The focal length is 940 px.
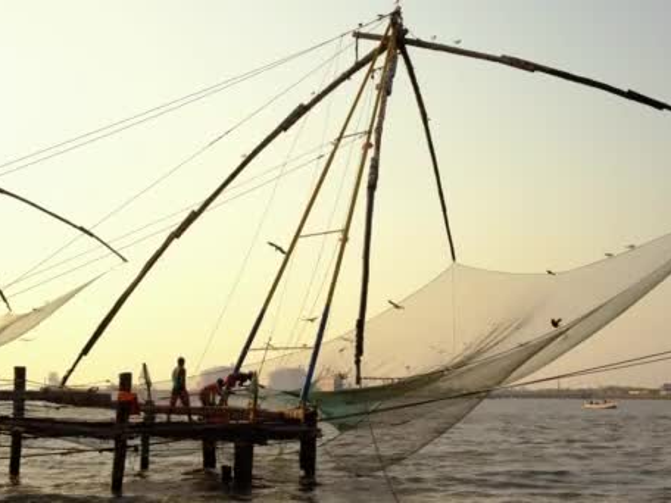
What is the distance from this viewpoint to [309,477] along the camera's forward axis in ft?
77.2

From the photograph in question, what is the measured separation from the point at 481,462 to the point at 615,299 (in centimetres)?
2387

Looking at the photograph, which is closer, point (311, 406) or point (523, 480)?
point (311, 406)

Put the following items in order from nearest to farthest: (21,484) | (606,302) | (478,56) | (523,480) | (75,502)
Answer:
(606,302) < (478,56) < (75,502) < (21,484) < (523,480)

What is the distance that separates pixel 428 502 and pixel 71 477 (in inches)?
435

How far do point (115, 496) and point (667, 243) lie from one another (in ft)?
43.5

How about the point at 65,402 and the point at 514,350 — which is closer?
the point at 514,350

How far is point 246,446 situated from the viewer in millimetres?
22450

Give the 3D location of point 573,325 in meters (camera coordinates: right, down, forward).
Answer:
(3.53, 1.11, 13.85)

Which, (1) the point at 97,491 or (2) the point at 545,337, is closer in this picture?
(2) the point at 545,337

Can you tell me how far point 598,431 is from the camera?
6692cm

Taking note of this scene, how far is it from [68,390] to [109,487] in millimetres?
5638

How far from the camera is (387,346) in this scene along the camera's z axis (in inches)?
692

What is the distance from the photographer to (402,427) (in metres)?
16.5

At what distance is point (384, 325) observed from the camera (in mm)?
18102

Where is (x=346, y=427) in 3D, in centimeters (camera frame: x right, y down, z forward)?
(21, 329, 1755)

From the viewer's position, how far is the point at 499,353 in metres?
14.5

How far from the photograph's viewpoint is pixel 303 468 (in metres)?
23.2

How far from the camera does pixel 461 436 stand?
5850cm

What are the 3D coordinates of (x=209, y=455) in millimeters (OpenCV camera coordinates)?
(-3627, 5886, 27274)

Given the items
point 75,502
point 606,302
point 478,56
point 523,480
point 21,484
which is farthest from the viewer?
point 523,480

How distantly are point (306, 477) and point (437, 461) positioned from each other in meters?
13.7

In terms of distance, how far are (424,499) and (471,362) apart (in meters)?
9.55
